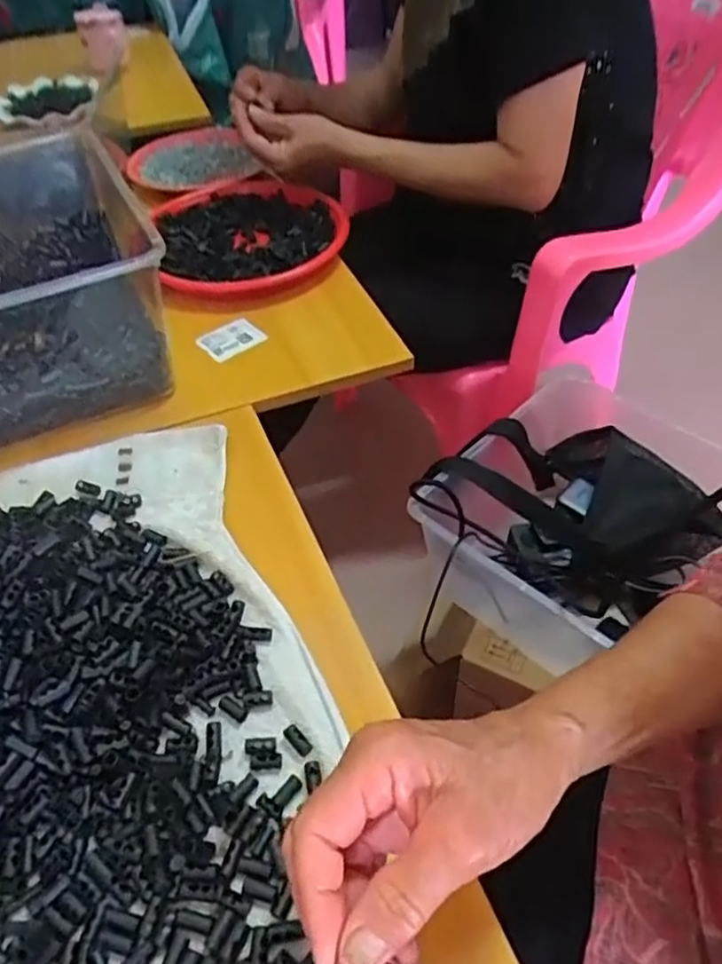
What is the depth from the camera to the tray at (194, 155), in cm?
97.5
